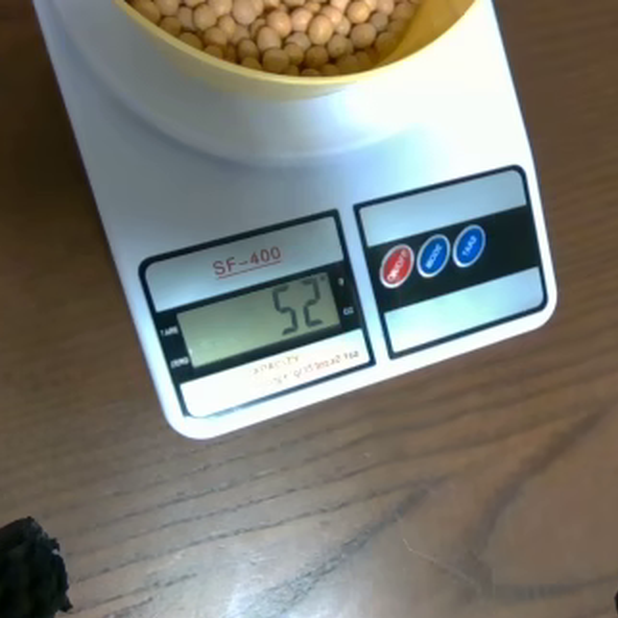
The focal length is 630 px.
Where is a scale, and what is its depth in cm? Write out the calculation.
Pixel: (327, 229)
Endpoints: (104, 224), (515, 97)
Size in the image = sqrt((515 - 104)^2 + (224 - 97)^2) = 430 px
Physical size: about 15.0 cm
Depth = focal length * physical size / size in the image = 630 * 15.0 / 430 = 22.0 cm
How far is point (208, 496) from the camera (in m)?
0.22
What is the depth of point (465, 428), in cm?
24.8
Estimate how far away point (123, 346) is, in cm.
21.4
